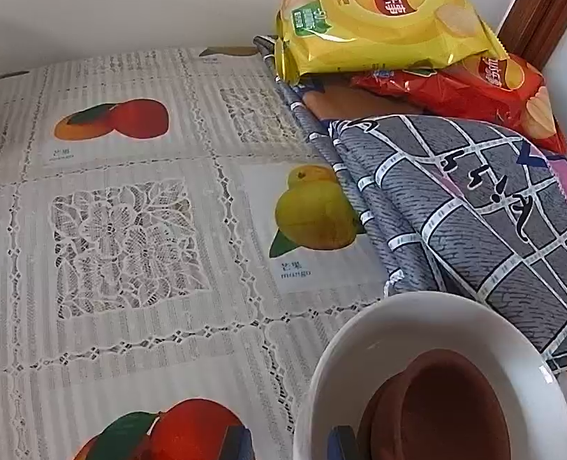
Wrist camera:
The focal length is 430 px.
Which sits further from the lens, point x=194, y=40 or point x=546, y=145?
point x=194, y=40

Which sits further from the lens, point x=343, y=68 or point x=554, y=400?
point x=343, y=68

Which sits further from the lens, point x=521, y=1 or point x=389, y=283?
point x=521, y=1

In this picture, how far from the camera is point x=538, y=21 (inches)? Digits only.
18.1

